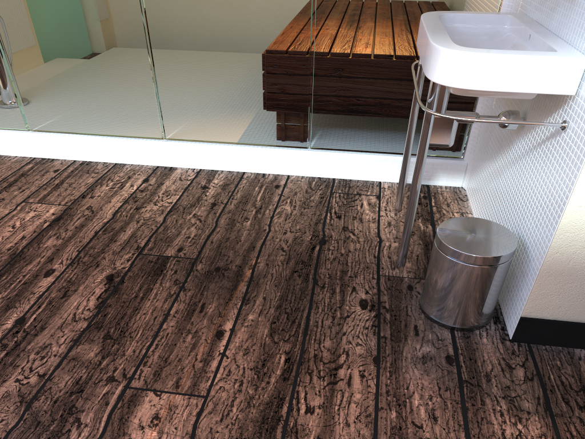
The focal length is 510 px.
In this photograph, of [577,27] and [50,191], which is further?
[50,191]

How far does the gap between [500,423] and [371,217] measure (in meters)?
0.99

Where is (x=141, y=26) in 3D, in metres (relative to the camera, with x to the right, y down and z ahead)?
(-0.63, -0.89, 2.10)

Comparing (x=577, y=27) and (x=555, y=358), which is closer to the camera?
(x=577, y=27)

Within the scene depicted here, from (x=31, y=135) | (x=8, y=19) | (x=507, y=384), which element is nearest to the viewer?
(x=507, y=384)

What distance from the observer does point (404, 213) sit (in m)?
2.08

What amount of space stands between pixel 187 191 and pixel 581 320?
1.57 metres

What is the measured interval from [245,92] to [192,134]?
0.34m

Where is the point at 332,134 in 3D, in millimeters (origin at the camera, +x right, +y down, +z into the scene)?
(179, -468, 2256)

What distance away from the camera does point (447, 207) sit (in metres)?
2.13

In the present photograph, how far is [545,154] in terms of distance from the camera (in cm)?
134

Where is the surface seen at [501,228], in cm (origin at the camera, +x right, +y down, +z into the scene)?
(59, -3, 144)

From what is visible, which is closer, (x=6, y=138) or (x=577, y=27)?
(x=577, y=27)

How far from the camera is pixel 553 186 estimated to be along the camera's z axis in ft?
4.12

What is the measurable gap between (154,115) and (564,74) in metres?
1.73

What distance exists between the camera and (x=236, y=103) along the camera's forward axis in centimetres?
224

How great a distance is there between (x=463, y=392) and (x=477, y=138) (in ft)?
3.96

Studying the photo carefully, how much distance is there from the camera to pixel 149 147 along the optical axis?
240cm

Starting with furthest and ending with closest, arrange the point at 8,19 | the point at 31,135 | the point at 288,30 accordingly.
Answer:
the point at 31,135, the point at 8,19, the point at 288,30

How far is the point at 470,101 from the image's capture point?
2.08m

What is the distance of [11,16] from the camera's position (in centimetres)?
215

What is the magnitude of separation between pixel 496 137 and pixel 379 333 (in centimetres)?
88

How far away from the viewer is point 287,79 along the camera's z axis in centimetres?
214
